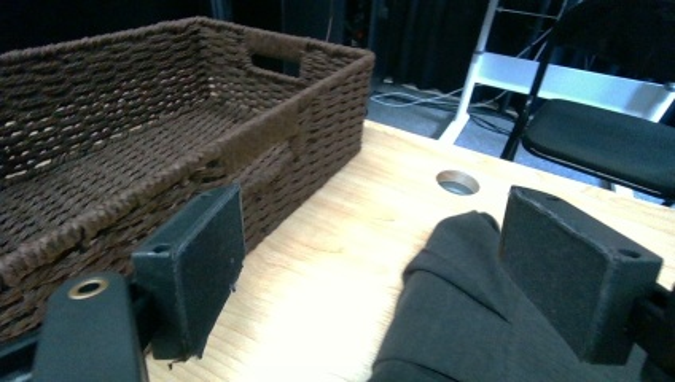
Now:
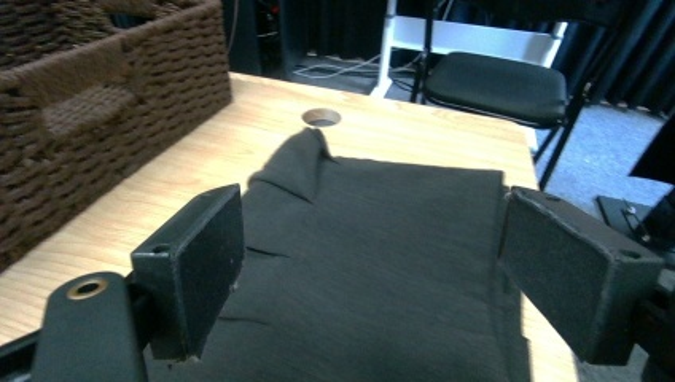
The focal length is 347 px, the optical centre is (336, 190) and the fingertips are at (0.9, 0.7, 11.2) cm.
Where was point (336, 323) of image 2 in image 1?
out of view
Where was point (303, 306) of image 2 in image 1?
out of view
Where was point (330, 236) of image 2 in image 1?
[538, 372]
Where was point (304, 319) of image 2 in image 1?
out of view
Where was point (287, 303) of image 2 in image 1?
out of view
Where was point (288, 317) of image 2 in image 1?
out of view
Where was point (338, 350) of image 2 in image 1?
out of view
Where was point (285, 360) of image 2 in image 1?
out of view
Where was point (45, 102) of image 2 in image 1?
[233, 170]
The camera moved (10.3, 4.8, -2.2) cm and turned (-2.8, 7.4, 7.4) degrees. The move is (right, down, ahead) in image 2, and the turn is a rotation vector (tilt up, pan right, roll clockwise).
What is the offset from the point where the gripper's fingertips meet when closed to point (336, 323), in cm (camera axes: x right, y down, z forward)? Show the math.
Match in image 1: out of view, so can't triangulate
Depth by eye: about 18.3 cm
Right of the camera = (x - centre x) * depth / focal length = (336 - 336) * 18.3 / 347 = 0.0 cm
Down from the camera = (y - centre y) * depth / focal length = (323 - 190) * 18.3 / 347 = 7.0 cm
From the fingertips = (right, down, depth) - fingertips = (0.0, 7.0, 18.3) - (0.9, 0.7, 11.2) = (-0.9, 6.3, 7.1) cm
Would closing now pinch that exact spot? no
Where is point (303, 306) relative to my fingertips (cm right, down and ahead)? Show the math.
Match in image 1: out of view, so can't triangulate
Depth by eye: about 18.9 cm
Right of the camera = (x - centre x) * depth / focal length = (303 - 336) * 18.9 / 347 = -1.8 cm
Down from the camera = (y - centre y) * depth / focal length = (306 - 190) * 18.9 / 347 = 6.3 cm
From the fingertips = (right, down, depth) - fingertips = (-1.8, 6.3, 18.9) - (0.9, 0.7, 11.2) = (-2.7, 5.6, 7.7) cm
Would closing now pinch that exact spot? no
